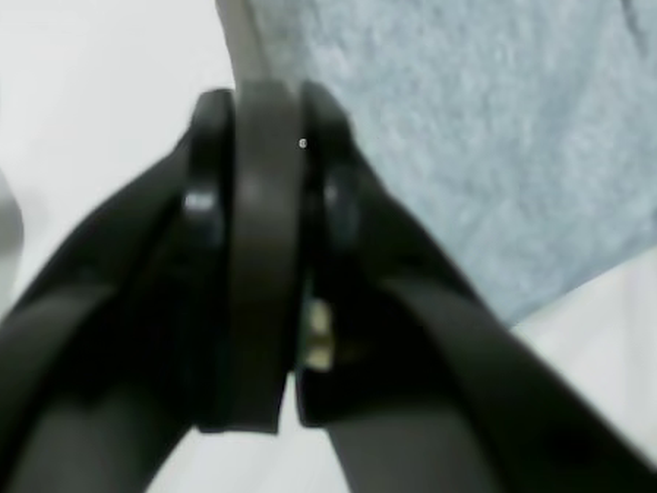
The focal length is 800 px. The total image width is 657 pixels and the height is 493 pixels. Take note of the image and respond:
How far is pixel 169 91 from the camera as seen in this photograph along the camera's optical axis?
0.209m

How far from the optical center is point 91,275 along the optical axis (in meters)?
0.085

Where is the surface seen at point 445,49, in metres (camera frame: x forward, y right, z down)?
(0.257, 0.037, -0.064)

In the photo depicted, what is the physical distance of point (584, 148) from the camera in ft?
1.006

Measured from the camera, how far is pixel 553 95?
0.959ft

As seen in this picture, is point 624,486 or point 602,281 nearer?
point 624,486

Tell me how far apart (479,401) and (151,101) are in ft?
0.520

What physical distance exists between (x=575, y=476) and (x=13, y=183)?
0.158 meters

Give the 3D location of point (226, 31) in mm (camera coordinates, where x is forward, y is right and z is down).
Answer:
(219, -29, -61)

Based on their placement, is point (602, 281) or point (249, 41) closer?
point (249, 41)

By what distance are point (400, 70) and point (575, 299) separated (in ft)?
0.491

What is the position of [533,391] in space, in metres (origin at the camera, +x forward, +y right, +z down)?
(0.072, 0.017, 0.012)

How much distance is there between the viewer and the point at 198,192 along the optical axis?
96 mm

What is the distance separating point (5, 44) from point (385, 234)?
131 mm

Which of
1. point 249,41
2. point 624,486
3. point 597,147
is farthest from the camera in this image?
point 597,147

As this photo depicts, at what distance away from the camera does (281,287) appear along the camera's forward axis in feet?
0.318

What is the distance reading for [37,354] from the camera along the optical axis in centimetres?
7.3

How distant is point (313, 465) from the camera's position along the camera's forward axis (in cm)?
24.6

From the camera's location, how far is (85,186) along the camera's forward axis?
0.197 m

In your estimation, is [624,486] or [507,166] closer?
[624,486]

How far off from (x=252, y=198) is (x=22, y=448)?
4.2 centimetres

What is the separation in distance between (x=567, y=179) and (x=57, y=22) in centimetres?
19.4

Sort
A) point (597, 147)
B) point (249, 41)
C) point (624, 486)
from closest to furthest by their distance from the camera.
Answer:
point (624, 486), point (249, 41), point (597, 147)
